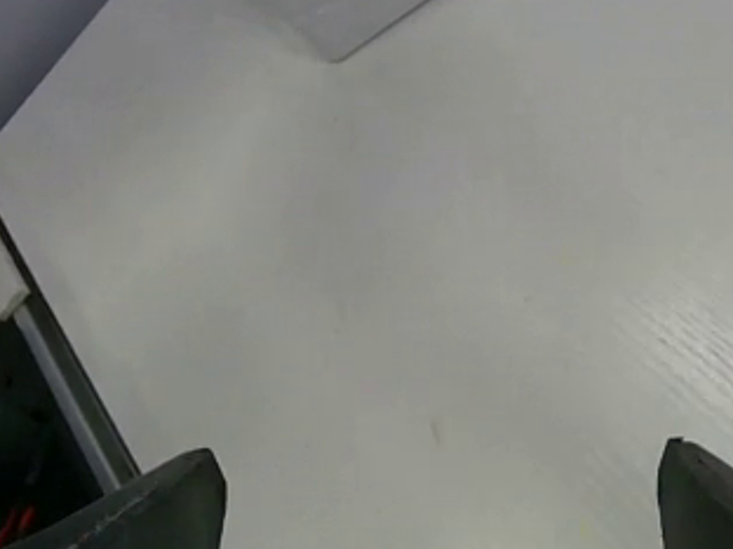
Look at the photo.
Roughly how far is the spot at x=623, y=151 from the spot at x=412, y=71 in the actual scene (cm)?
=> Close to 13.0cm.
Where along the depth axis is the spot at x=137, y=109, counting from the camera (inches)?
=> It's 22.9in away.
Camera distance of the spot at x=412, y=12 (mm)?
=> 482mm.
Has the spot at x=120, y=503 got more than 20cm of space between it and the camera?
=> no
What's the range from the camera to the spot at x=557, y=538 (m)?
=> Estimated at 0.325m.
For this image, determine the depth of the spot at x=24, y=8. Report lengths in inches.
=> Roughly 26.8in from the viewpoint.
